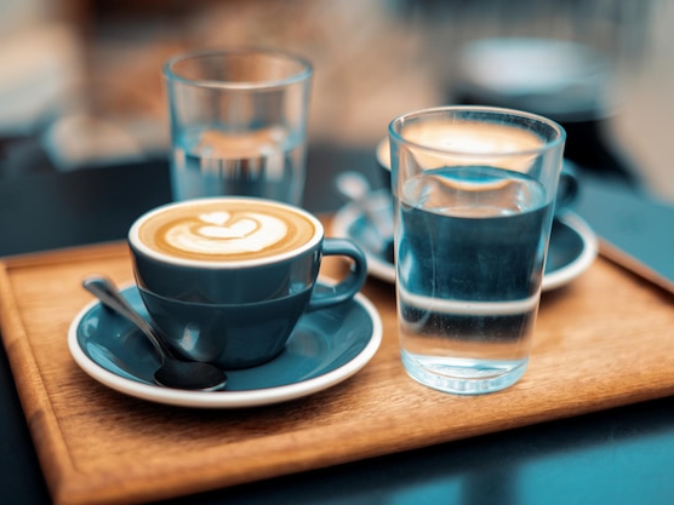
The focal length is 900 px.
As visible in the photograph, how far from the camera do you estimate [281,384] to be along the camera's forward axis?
0.55 metres

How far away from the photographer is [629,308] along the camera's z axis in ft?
2.29

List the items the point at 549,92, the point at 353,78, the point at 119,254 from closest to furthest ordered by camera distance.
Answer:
the point at 119,254 < the point at 549,92 < the point at 353,78

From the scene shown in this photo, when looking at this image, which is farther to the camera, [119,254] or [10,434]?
[119,254]

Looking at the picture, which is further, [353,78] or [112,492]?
[353,78]

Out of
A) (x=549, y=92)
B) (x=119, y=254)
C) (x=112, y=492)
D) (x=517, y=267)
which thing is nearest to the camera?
(x=112, y=492)

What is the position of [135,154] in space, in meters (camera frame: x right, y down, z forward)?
(-0.46, -0.23, 2.07)

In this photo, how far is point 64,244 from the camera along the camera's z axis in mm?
841

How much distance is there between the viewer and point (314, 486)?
0.49 m

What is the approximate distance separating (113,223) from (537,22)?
3.23 m

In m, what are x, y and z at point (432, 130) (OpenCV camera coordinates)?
(0.06, -0.08, 0.59)

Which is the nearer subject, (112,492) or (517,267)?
(112,492)

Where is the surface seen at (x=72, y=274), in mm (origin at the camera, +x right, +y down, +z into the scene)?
(-222, 18, 755)

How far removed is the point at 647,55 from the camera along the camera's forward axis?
11.2 ft

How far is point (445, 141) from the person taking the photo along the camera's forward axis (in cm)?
61

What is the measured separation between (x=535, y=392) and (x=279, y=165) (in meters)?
0.32

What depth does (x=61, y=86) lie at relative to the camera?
209cm

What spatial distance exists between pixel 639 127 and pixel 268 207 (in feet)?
8.22

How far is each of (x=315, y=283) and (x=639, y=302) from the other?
0.27m

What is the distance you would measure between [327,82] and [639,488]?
2647 millimetres

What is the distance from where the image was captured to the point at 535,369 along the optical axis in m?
0.59

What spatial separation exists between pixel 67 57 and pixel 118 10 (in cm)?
76

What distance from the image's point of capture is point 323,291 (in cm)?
64
